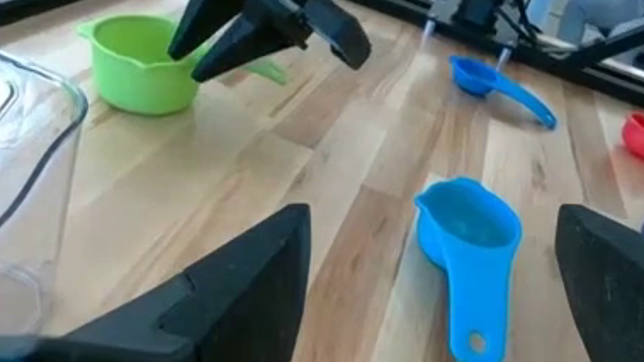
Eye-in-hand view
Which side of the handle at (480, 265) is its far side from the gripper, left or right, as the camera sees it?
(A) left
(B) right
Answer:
(B)
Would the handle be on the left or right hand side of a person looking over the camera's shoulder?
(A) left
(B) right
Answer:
(B)
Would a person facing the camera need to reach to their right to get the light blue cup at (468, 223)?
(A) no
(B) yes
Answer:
(A)
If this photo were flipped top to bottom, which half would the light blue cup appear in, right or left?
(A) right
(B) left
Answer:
(A)
